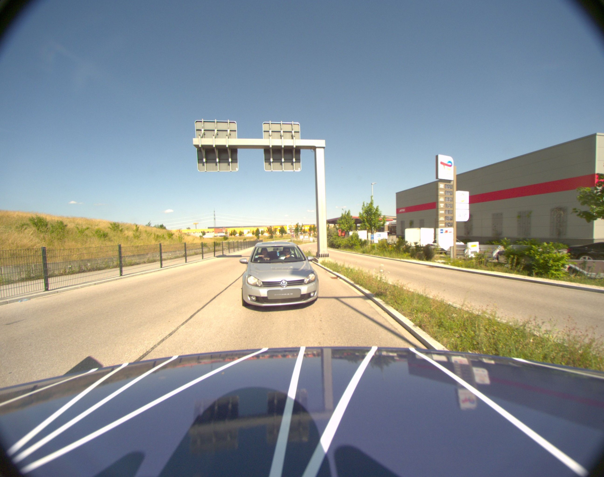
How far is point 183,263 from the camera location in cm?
1615

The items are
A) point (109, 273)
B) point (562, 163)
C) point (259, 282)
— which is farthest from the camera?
point (562, 163)

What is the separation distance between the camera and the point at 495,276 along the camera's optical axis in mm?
8198

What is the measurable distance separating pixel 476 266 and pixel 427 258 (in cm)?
385

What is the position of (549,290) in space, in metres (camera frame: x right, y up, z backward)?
(7.19, -1.45, -6.20)

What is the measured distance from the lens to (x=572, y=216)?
8.09 m

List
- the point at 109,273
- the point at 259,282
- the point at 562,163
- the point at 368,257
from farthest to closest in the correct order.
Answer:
the point at 562,163 > the point at 368,257 > the point at 109,273 > the point at 259,282

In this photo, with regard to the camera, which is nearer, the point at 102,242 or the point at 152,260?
the point at 152,260

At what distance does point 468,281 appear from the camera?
7.81m

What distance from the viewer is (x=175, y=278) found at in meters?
9.45

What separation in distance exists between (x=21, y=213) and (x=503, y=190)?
50.7 metres

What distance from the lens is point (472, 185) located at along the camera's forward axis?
26.0 meters

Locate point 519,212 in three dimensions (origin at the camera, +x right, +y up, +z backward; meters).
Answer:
(21.71, 2.82, -21.31)

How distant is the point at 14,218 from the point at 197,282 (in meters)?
22.5

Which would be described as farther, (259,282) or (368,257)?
(368,257)

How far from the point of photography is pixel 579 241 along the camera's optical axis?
17337mm

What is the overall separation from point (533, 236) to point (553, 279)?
57.8 ft

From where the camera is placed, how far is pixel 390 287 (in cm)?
675

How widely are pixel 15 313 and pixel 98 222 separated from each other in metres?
31.7

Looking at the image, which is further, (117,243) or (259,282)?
(117,243)

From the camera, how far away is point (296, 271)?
16.5ft

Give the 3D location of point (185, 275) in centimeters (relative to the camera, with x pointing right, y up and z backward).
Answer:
(-568, -166, -1020)

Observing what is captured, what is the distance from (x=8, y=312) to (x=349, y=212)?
27.9 metres
